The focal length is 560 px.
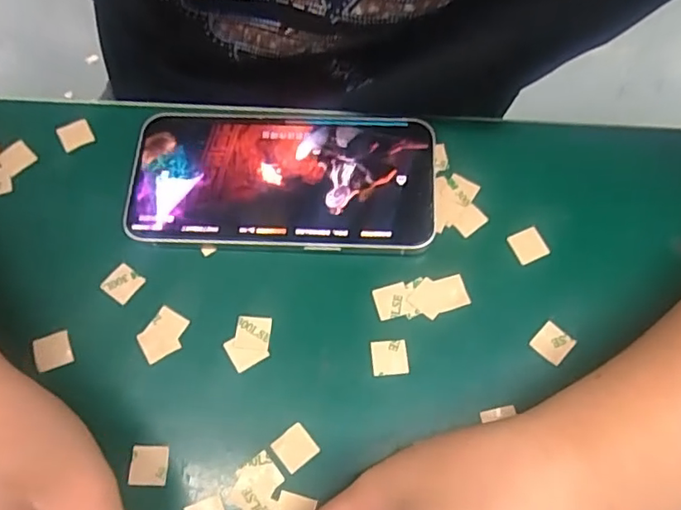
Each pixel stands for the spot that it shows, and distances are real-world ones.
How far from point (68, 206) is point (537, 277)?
0.756 ft

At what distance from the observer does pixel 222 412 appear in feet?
0.77

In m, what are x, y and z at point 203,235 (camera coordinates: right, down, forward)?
(-0.063, -0.009, 0.262)

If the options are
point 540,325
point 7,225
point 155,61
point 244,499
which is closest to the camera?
point 244,499

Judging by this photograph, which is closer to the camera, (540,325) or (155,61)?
(540,325)

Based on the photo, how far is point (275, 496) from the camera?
0.723 ft

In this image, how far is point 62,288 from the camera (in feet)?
0.86

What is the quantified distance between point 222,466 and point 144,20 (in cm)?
22.6

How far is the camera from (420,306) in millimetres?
253

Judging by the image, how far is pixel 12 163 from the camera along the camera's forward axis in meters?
0.29

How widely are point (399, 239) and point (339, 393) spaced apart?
0.245 feet

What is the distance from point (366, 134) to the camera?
0.28 meters

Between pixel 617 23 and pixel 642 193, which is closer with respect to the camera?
pixel 617 23

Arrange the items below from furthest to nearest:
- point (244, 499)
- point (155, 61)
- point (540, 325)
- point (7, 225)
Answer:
point (155, 61) > point (7, 225) > point (540, 325) > point (244, 499)

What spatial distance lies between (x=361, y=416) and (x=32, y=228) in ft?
0.60

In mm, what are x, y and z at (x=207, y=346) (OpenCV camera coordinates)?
(-59, 41, 247)

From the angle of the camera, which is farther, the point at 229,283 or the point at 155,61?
the point at 155,61

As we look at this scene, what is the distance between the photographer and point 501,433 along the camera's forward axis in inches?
7.22

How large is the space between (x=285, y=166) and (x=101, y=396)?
13.4 centimetres

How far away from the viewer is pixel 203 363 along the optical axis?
0.802ft

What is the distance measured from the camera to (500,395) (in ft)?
0.78

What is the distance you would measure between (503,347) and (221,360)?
0.12 meters

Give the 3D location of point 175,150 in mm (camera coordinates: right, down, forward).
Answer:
(-82, -51, 282)
